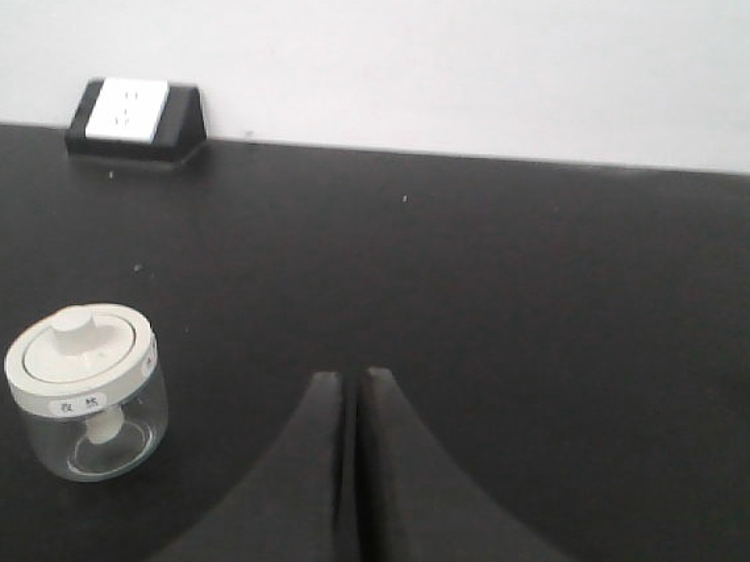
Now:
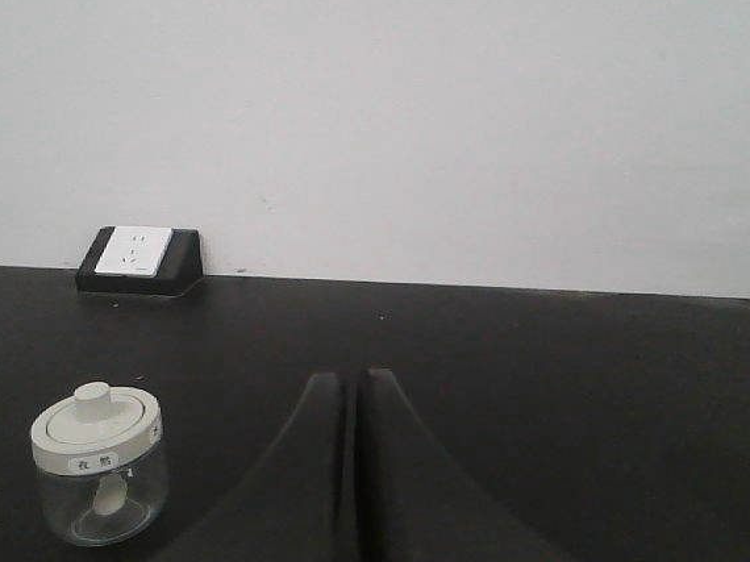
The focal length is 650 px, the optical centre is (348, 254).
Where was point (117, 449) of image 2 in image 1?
[105, 389]
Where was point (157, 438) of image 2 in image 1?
[151, 370]
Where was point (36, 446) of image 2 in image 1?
[12, 383]
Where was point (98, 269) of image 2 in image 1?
[88, 131]
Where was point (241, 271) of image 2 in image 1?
[249, 134]
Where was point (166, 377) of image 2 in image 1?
[167, 267]
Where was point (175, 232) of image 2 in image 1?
[172, 88]
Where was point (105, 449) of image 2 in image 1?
[91, 390]
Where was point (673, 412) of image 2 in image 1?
[729, 324]
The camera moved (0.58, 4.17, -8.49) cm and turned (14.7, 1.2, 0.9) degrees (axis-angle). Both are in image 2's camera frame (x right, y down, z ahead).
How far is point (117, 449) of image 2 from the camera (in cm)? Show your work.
Match in image 1: (105, 389)
Lens distortion: small
Corrected for the turn = (105, 389) rotated by (-14.7, -1.2, -0.9) degrees = (69, 584)
Shift in y = 584 − 449 = 135 px
Pixels from centre = 584 − 254 = 330 px
Depth = (focal length × move down − pixels from centre × move ahead) ÷ shift = (650 × 4.17 − 330 × (-8.49)) ÷ 135 = (2710.5 − (-2801.7)) ÷ 135 = 5512.2 ÷ 135 = 40.8 cm
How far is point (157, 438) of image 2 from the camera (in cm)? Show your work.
Match in image 1: (151, 370)
Lens distortion: small
Corrected for the turn = (151, 370) rotated by (-14.7, -1.2, -0.9) degrees = (122, 560)
Shift in y = 560 − 438 = 122 px
Pixels from centre = 560 − 254 = 306 px
Depth = (focal length × move down − pixels from centre × move ahead) ÷ shift = (650 × 4.17 − 306 × (-8.49)) ÷ 122 = (2710.5 − (-2597.94)) ÷ 122 = 5308.44 ÷ 122 = 43.5 cm
